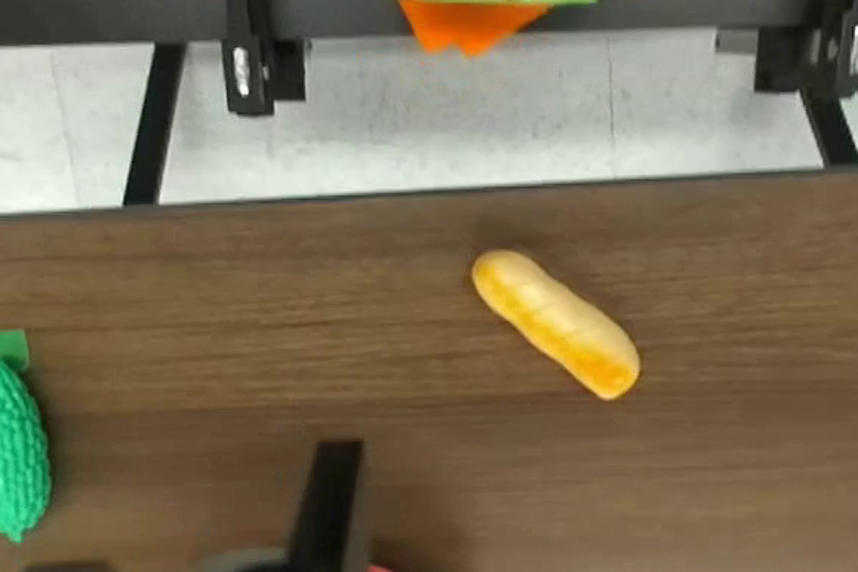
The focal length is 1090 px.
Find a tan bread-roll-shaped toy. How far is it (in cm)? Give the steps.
Pixel: (547, 311)
Edges: (479, 258), (634, 382)
Size in the image = sqrt((634 - 479)**2 + (382 - 258)**2) = 198 px
Physical size ~ 9.7 cm
Distance from the camera = focal length * physical size / size in the image = 1090 * 9.7 / 198 = 53.4 cm
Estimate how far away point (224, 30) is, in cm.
50.1
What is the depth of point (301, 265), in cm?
54.0
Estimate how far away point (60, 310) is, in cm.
54.8
